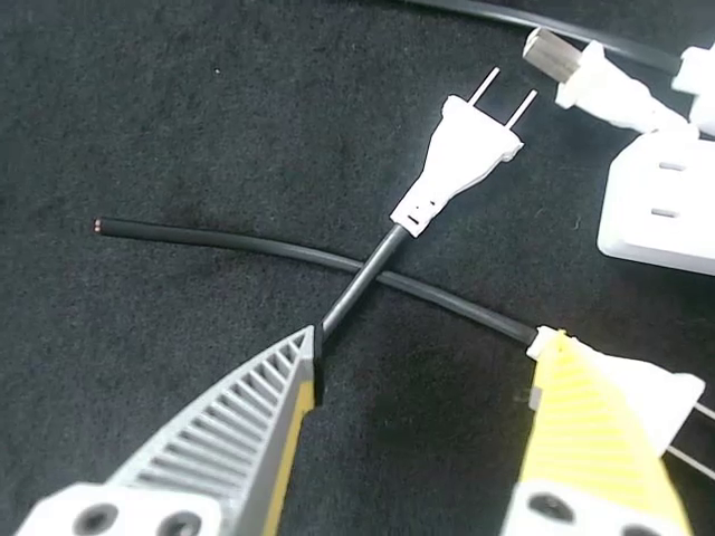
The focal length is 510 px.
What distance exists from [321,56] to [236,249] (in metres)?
0.066

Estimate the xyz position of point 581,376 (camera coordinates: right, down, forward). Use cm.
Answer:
(4.9, 2.4, 10.6)

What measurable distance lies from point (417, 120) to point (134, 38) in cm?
9.8

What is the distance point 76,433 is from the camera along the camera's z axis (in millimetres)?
154

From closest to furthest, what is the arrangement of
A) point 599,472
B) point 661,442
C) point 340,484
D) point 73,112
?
point 599,472 → point 661,442 → point 340,484 → point 73,112

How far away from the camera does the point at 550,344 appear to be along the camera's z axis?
0.398ft

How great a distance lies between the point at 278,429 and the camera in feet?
0.311

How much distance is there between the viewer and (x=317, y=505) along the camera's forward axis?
5.57 inches

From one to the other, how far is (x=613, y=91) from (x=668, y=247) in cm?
4.2

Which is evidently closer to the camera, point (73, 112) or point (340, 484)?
point (340, 484)

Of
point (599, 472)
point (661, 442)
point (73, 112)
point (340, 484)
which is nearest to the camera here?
point (599, 472)

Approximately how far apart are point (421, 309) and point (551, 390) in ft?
0.152

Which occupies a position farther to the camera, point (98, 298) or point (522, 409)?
point (98, 298)

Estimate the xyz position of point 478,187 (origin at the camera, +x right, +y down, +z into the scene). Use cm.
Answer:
(3.9, -2.1, 14.7)

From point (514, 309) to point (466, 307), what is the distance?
0.014 metres

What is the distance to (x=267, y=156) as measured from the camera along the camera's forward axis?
0.157m

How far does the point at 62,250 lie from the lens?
0.163 metres

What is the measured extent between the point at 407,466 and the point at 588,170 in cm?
9.6

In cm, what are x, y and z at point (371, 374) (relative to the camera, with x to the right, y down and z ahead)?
(0.7, 3.2, 14.4)

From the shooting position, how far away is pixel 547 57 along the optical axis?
0.131m

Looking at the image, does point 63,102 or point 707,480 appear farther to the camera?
point 63,102

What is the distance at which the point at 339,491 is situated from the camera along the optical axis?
141mm

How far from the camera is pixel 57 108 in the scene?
6.72 inches
